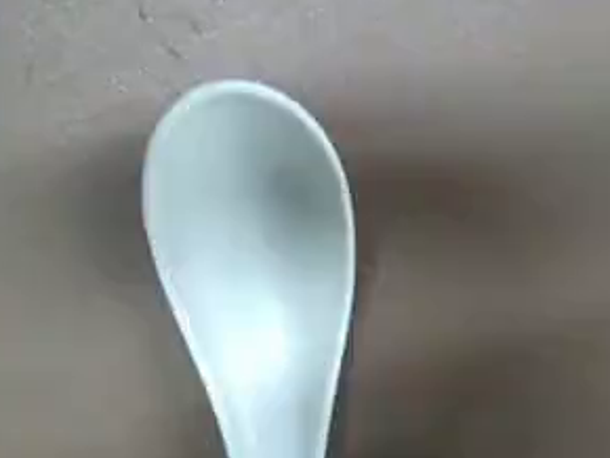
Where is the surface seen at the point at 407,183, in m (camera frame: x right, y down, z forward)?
(0.019, -0.008, 0.152)

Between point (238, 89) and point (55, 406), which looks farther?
point (55, 406)

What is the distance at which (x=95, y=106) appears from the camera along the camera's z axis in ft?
0.502

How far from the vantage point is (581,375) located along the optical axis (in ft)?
0.514

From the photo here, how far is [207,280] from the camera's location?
150mm

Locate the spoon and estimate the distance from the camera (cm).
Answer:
(251,316), 15.0 cm

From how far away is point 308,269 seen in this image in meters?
0.148

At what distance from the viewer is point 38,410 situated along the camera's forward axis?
16.4 cm

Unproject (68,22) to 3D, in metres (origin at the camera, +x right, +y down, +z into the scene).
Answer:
(-0.042, -0.037, 0.151)

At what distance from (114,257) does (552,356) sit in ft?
0.285

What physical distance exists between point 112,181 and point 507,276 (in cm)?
7.7

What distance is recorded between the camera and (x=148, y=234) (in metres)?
0.151

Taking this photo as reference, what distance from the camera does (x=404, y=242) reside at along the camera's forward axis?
154 millimetres

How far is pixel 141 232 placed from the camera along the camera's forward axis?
157 mm

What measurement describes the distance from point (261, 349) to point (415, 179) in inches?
1.68
